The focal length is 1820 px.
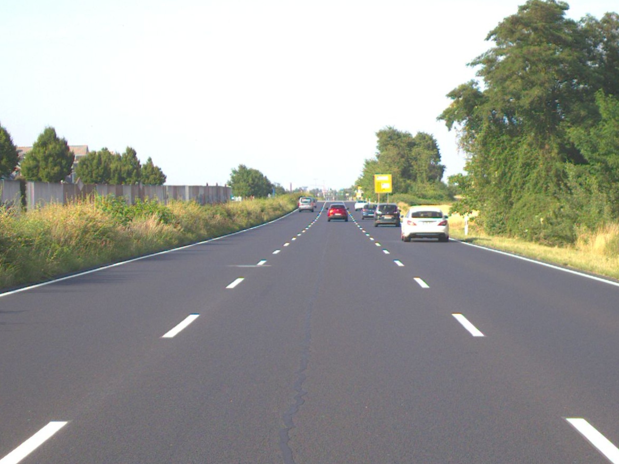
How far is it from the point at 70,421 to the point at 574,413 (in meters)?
3.61

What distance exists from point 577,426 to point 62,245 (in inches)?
1203

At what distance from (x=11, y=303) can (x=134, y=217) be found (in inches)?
1245

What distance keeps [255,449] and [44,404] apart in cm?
306

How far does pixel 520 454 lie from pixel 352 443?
112cm

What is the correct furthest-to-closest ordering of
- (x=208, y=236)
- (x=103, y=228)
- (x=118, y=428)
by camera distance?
(x=208, y=236), (x=103, y=228), (x=118, y=428)

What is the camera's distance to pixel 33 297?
2863 centimetres

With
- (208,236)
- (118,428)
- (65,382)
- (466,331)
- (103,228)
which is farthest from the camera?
(208,236)

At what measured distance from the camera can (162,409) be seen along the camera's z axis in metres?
13.2

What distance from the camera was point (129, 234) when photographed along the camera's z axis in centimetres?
5004

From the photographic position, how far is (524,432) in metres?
12.1

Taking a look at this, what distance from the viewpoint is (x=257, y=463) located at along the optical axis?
10636 mm

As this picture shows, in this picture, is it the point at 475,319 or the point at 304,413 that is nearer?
the point at 304,413

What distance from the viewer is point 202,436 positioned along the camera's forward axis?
11.8 meters

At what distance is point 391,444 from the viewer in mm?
11431

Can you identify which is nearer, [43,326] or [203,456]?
[203,456]

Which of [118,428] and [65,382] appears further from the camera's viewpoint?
[65,382]

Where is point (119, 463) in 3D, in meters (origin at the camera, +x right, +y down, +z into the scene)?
(-1.11, 1.34, 10.64)

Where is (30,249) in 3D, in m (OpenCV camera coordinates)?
(-5.29, 0.34, 34.65)

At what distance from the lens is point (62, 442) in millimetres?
11501

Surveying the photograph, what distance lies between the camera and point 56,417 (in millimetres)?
12809

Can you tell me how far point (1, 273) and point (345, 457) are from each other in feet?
69.7

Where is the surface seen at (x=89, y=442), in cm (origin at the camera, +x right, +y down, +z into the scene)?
(-139, 132, 1151)
